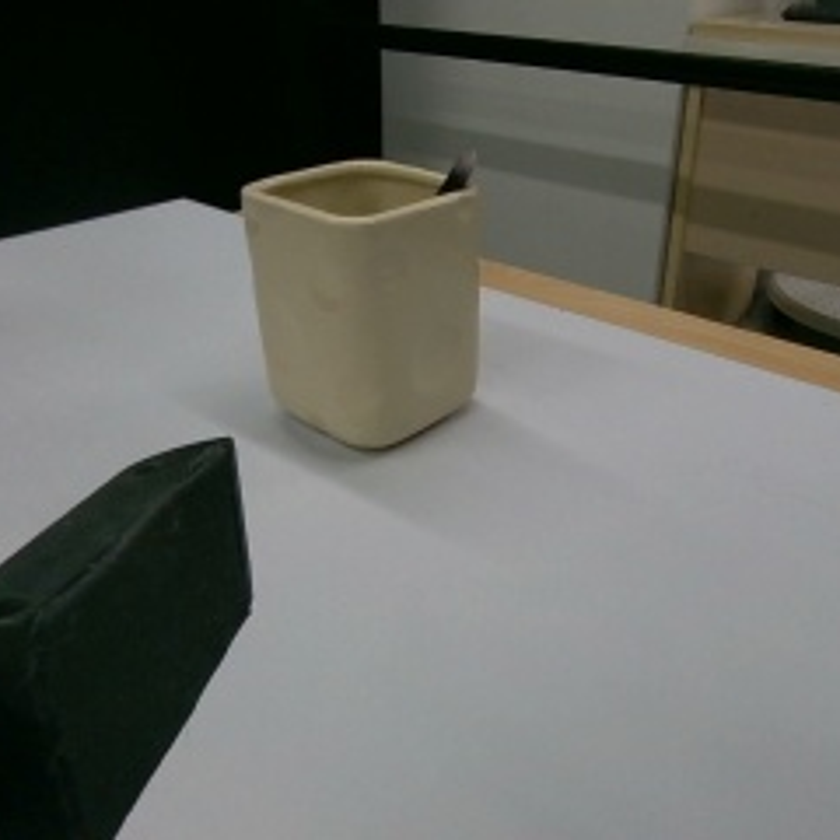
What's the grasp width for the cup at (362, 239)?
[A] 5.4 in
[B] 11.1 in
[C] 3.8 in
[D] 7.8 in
[C] 3.8 in
